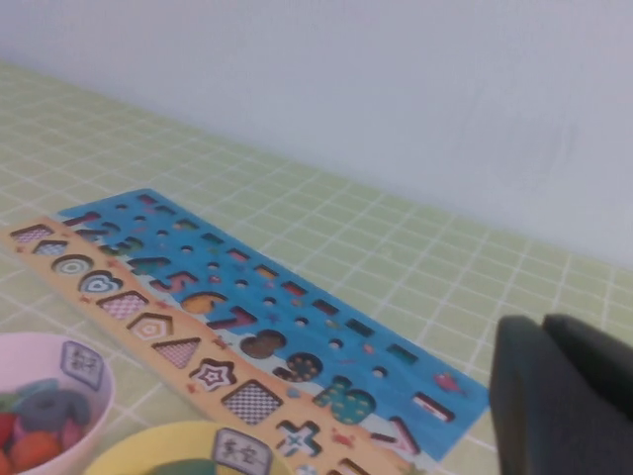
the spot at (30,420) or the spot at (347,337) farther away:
the spot at (347,337)
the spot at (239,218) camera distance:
67.5 centimetres
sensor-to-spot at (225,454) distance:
35.9 centimetres
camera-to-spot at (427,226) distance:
73.3 centimetres
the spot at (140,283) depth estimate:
53.5 centimetres
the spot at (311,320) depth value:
53.2 centimetres
